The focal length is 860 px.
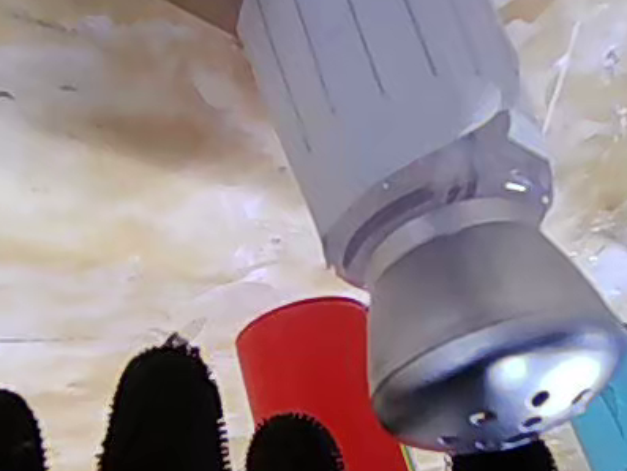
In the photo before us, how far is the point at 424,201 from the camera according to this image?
0.130 metres

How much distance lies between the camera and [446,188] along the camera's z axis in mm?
129

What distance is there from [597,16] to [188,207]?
0.108 m

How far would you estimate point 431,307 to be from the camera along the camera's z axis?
0.116 m

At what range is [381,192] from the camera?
0.432 feet

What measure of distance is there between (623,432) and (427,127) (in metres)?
0.264

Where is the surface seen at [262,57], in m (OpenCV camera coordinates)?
(-0.008, -0.030, 0.156)

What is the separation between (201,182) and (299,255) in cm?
5.0

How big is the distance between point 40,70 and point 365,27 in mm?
70

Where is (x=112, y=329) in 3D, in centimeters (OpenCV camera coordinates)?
(-6.1, 3.0, 27.0)

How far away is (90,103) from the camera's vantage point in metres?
0.185

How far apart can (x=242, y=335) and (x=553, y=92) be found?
0.424 ft

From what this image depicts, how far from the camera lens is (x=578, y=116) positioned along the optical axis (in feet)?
0.749

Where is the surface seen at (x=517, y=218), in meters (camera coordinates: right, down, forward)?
(0.031, -0.002, 0.129)

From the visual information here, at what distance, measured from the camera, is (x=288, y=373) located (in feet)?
0.869

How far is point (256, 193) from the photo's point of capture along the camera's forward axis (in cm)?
22.5

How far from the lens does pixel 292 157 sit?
0.149 metres
